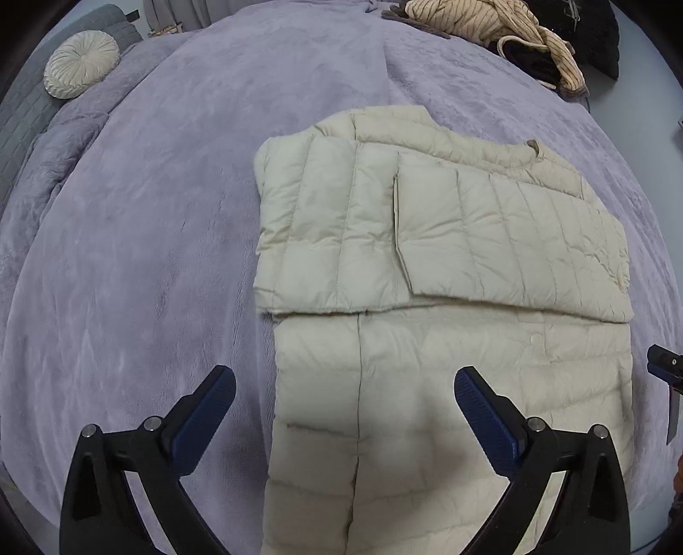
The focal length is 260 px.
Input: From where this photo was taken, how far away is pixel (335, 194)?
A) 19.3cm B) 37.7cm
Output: A)
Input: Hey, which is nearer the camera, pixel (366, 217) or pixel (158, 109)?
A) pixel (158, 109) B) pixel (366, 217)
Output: B)
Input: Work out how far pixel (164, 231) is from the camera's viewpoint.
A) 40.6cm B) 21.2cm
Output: B)
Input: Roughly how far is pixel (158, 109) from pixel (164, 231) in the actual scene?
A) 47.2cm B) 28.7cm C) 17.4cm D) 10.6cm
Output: B)
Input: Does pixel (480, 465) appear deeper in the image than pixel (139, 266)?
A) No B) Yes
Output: A)
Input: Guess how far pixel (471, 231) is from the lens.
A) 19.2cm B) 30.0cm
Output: A)
